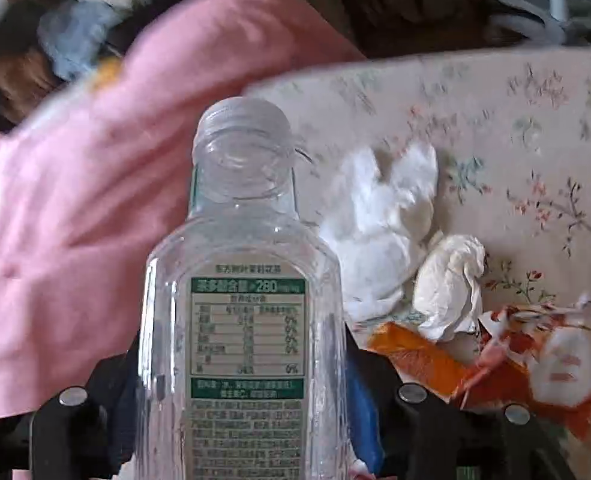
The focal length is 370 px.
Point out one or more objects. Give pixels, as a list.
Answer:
- floral table [573,144]
- clear empty plastic bottle [243,348]

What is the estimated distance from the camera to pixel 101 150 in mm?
330

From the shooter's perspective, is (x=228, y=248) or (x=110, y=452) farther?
(x=228, y=248)

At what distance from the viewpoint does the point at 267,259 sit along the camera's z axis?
99mm

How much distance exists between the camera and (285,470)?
0.079 m

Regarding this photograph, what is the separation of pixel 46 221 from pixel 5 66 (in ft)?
2.795

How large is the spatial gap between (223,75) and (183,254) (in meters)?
0.331

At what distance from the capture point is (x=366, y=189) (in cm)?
23.6

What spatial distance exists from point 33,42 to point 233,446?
1154mm

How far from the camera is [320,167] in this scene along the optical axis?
272mm

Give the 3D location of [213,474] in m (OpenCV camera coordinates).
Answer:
(-0.018, 0.057, 0.075)

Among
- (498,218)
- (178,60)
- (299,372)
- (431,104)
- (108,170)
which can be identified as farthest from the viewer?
(178,60)

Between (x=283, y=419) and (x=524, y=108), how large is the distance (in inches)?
10.54

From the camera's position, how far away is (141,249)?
27.7cm

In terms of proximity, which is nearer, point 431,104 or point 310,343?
point 310,343

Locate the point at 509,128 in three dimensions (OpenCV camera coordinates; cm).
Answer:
(15.6, -7.7, 22.5)

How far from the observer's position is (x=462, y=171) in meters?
0.225

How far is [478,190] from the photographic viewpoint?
214 millimetres
